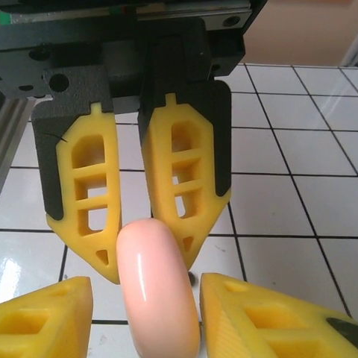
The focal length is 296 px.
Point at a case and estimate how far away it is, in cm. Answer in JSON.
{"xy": [157, 298], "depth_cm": 7.9}
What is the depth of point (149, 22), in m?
0.093
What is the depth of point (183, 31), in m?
0.094
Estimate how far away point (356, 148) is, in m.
0.458
